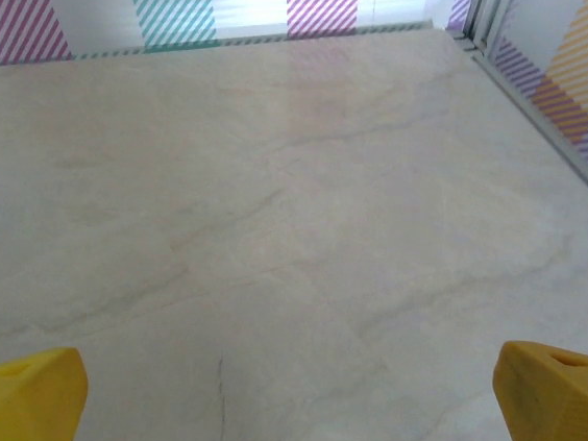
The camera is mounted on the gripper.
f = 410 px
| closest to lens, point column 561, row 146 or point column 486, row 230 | Point column 486, row 230 |
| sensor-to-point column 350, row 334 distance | 244 millimetres |
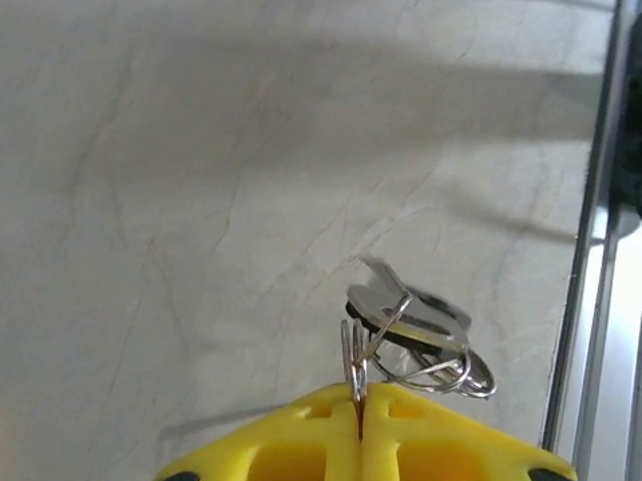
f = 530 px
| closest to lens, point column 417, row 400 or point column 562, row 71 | Point column 417, row 400 |
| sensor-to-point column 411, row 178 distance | 384 millimetres |
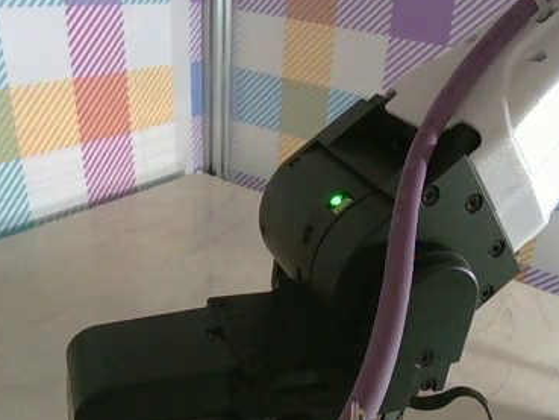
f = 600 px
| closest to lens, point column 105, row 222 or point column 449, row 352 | Point column 449, row 352 |
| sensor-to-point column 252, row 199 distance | 913 millimetres |
